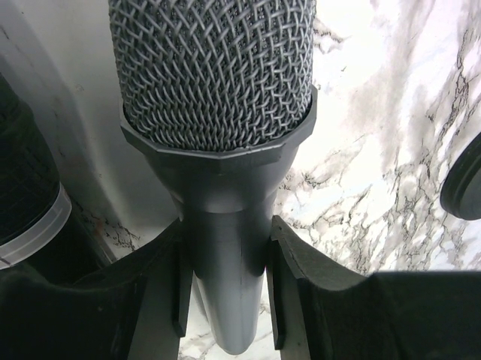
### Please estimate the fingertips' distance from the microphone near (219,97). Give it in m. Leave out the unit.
0.092

